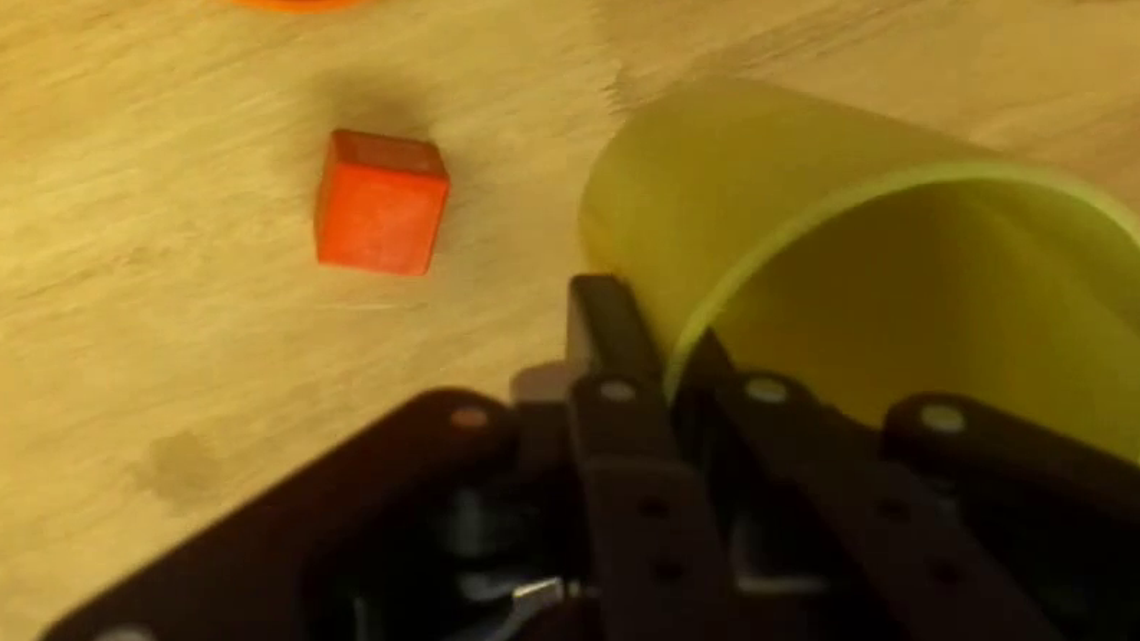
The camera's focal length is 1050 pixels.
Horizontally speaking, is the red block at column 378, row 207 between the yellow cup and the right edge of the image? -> no
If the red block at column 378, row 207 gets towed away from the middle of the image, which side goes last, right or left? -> right
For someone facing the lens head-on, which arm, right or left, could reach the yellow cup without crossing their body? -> left
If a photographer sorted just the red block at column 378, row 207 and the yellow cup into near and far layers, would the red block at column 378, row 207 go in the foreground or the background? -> the background
